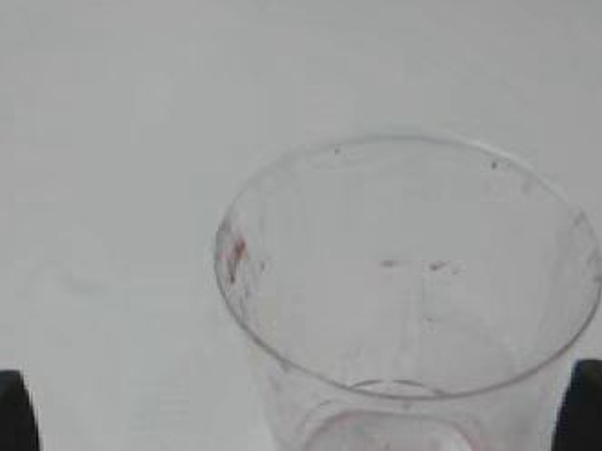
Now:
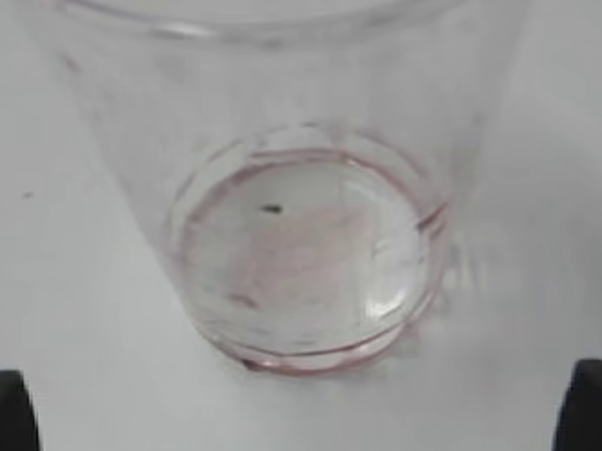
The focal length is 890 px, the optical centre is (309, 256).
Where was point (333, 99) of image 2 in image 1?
[434, 425]
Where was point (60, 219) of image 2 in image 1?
[210, 436]
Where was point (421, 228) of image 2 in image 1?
out of view
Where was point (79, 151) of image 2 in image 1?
[226, 383]
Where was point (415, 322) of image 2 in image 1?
out of view
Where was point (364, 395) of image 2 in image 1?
out of view
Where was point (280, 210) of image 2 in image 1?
out of view
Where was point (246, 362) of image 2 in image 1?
out of view
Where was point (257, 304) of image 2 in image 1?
out of view
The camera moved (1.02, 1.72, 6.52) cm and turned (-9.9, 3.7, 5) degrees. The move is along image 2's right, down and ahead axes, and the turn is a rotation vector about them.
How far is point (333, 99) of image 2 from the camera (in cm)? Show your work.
In image 1: (434, 425)
Lens distortion: small
With the camera's turn undone = (434, 425) rotated by (9.9, -3.7, -5) degrees = (381, 260)
Shift in y = 260 − 99 = 161 px
Pixels from centre = 260 − 256 = 4 px
Depth = (focal length × move down − pixels from centre × move ahead) ÷ shift = (890 × 1.72 − 4 × 6.52) ÷ 161 = (1530.8 − 26.08) ÷ 161 = 1504.72 ÷ 161 = 9.3 cm
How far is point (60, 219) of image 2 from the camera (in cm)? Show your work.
In image 1: (210, 436)
Lens distortion: small
With the camera's turn undone = (210, 436) rotated by (9.9, -3.7, -5) degrees = (163, 291)
Shift in x = 163 − 60 = 103 px
Pixels from centre = 163 − 309 = -146 px
Depth = (focal length × move right − pixels from centre × move ahead) ÷ shift = (890 × 1.02 − (-146) × 6.52) ÷ 103 = (907.8 − (-951.92)) ÷ 103 = 1859.72 ÷ 103 = 18.1 cm
